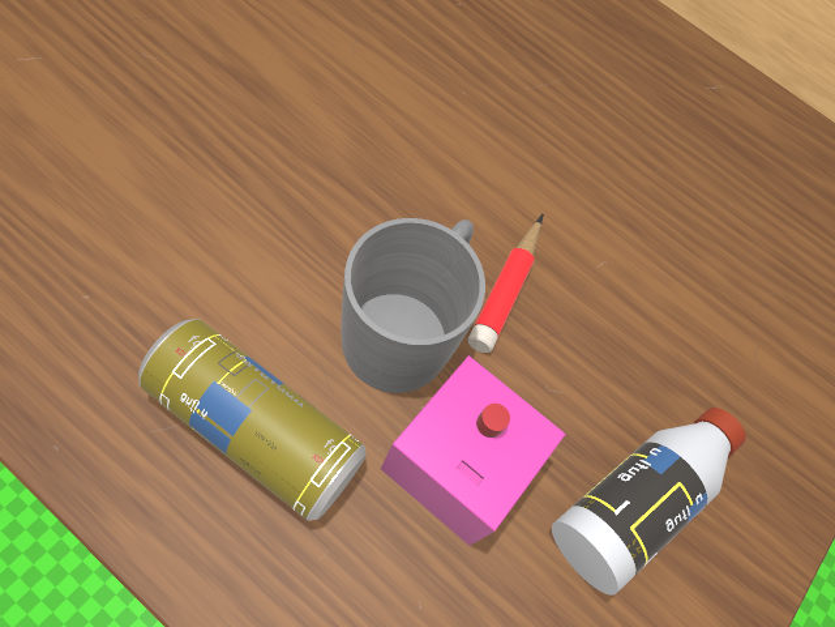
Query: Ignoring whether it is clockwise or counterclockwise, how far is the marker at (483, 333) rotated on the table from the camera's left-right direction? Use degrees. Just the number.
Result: 64
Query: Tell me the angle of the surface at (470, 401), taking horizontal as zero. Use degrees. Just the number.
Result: 0
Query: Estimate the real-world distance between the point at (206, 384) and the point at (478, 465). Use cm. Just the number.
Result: 16
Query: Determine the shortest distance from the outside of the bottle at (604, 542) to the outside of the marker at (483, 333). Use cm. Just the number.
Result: 11
